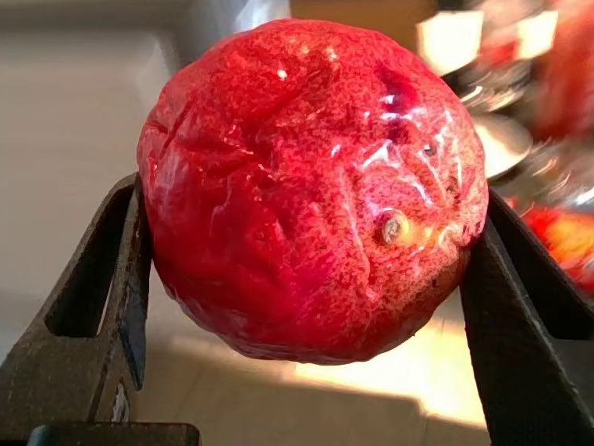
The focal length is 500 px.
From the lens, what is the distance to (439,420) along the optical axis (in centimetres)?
126.9

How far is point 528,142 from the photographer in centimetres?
59.9

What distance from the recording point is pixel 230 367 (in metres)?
1.424

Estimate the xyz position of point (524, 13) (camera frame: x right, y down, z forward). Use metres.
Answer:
(0.255, -0.237, 0.578)

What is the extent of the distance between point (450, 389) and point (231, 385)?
57.2cm

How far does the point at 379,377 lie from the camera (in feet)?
4.479

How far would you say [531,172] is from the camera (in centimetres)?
56.4

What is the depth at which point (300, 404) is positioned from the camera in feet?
4.358

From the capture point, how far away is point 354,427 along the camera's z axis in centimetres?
127.2

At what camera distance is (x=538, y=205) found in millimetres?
523

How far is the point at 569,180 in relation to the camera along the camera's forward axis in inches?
21.12

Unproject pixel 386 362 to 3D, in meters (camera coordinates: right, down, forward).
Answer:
(0.235, 0.374, 1.391)

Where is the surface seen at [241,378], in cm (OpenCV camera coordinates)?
(-15.8, 42.7, 139.9)
